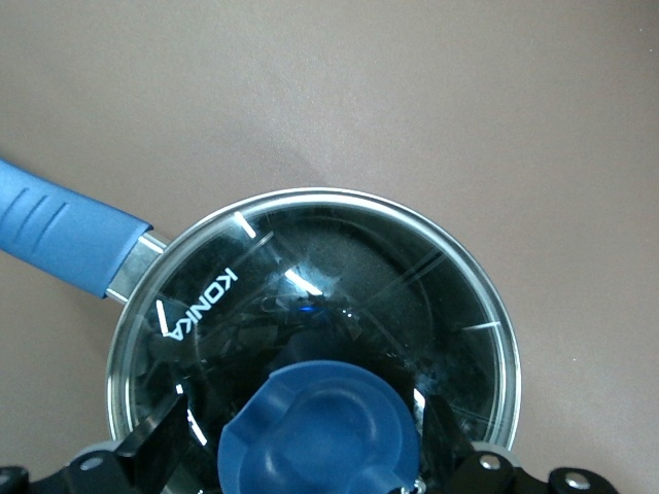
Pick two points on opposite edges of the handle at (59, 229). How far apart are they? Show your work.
Actual size: about 3.5 cm
Opposite edges: (41, 269), (76, 192)
Size in the image = sqrt((76 - 41)^2 + (269 - 192)^2) = 85 px
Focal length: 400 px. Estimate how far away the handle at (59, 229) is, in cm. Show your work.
Distance = focal length * actual size / size in the image = 400 * 3.5 / 85 = 16.5 cm
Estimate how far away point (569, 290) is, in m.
0.257
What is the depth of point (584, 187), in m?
0.253
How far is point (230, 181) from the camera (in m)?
0.243
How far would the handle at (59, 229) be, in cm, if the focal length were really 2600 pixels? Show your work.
Distance = focal length * actual size / size in the image = 2600 * 3.5 / 85 = 107.1 cm
